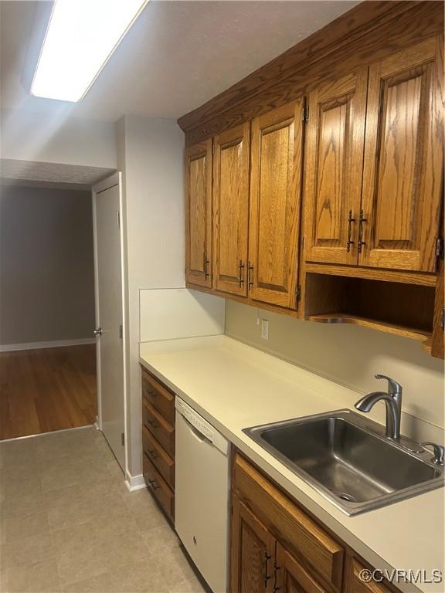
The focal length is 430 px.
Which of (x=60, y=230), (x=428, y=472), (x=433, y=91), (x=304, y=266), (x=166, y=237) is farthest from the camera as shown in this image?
(x=60, y=230)

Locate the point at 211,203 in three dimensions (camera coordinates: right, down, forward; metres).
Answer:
(-0.06, -0.52, 2.37)

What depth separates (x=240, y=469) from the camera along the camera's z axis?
1.61m

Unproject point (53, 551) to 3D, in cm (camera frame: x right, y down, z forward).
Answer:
(-89, 135, 225)

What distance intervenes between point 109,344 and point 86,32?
214 cm

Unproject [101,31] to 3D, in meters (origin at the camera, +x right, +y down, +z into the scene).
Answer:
(-0.40, -0.88, 1.41)

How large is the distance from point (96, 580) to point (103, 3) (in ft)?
7.89

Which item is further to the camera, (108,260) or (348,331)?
(108,260)

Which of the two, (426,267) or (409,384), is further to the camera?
(409,384)

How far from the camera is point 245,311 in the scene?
2.72 metres

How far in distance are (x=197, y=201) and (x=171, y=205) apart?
0.23 metres

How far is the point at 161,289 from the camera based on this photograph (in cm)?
273

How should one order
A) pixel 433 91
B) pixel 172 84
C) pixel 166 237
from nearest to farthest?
pixel 433 91
pixel 172 84
pixel 166 237

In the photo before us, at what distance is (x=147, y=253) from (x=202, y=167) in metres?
0.63

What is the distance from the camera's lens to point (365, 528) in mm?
1095

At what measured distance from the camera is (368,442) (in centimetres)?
164

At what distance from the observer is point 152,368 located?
2.48 metres

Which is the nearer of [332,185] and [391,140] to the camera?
[391,140]

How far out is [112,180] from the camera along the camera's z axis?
2740mm

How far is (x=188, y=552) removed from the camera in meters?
2.16

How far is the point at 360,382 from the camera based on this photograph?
1.84 m

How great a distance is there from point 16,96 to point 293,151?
1.56 m

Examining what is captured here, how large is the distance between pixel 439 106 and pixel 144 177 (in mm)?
1799
